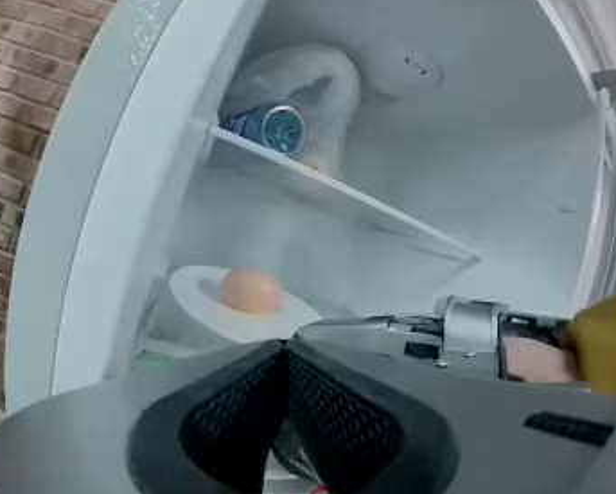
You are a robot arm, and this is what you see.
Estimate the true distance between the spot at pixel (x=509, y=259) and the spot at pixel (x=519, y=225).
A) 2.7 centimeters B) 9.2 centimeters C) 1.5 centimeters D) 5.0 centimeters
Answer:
D
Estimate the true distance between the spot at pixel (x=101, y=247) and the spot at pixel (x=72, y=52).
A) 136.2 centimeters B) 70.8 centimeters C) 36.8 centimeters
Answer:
B
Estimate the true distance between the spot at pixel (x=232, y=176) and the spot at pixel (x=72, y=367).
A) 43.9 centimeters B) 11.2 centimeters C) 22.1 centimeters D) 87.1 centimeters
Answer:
A
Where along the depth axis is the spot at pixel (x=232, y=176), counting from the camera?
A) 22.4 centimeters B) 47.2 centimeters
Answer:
B
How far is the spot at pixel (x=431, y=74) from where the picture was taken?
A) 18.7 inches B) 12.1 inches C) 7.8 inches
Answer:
B
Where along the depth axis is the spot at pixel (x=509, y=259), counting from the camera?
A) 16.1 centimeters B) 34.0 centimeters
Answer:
B
